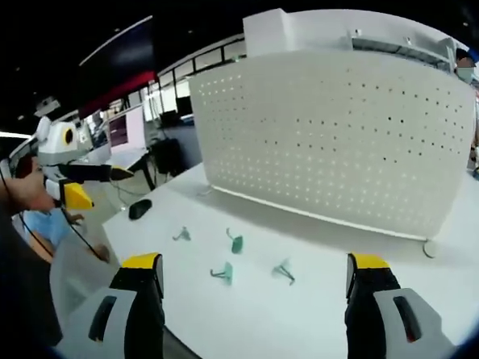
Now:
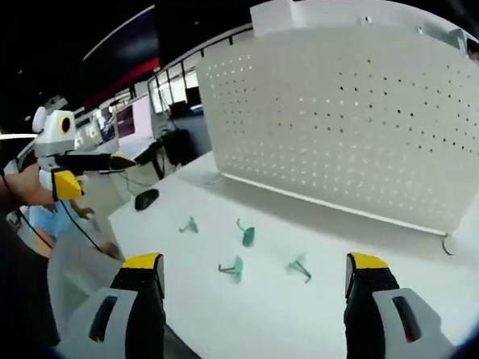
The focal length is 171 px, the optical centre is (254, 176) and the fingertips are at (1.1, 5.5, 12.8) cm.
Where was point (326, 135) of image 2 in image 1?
[310, 151]
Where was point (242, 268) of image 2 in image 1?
[232, 272]
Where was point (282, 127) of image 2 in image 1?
[270, 144]
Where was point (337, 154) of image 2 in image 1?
[318, 169]
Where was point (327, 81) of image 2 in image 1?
[314, 102]
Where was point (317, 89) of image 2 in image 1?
[303, 108]
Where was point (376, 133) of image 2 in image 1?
[355, 149]
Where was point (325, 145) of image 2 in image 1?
[307, 161]
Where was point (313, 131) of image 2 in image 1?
[298, 147]
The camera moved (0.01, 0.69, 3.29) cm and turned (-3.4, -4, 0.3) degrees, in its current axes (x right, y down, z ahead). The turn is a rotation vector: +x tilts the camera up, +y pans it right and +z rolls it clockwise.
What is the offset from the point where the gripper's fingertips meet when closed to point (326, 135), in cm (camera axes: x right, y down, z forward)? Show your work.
Same point in image 1: (310, 151)
Lens distortion: small
With the camera's turn undone = (310, 151) rotated by (3.4, 4, -0.3) degrees = (324, 139)
Disparity in y = 139 - 135 = 4 px, too small to triangulate
Depth by eye ≈ 29.3 cm
Right of the camera ≈ 13.3 cm
Down from the camera ≈ -7.6 cm
From the fingertips = (right, down, depth) - fingertips = (13.3, -7.6, 29.3) - (1.1, 5.5, 12.8) = (12.2, -13.1, 16.5) cm
Between the fingers? no
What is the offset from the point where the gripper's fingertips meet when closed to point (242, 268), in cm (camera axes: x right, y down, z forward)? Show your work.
Same point in image 1: (232, 272)
Lens distortion: too large to triangulate
Depth by eye ≈ 26.3 cm
Right of the camera ≈ -2.1 cm
Down from the camera ≈ 15.7 cm
From the fingertips = (right, down, depth) - fingertips = (-2.1, 15.7, 26.3) - (1.1, 5.5, 12.8) = (-3.2, 10.2, 13.5) cm
Between the fingers? no
